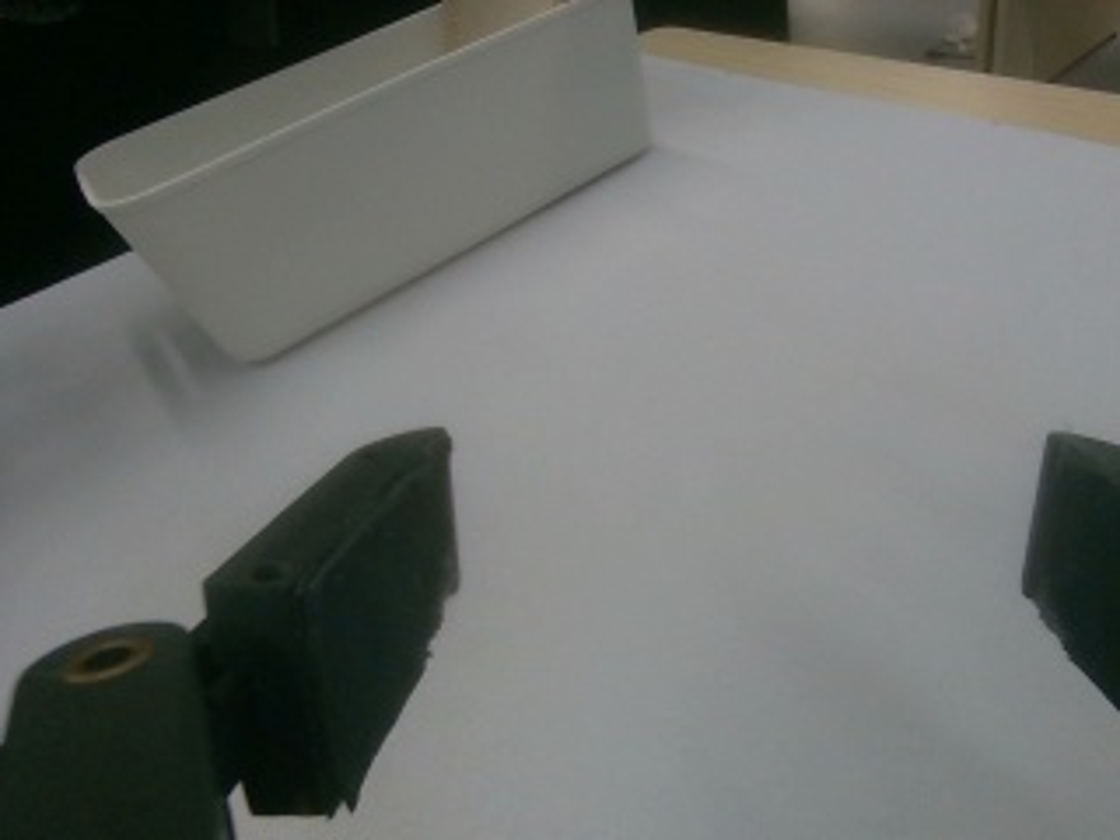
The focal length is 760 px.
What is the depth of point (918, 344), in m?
0.29
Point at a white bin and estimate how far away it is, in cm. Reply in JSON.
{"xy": [302, 190], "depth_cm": 33.8}
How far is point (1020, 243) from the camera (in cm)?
32.0
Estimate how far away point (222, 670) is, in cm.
6.6
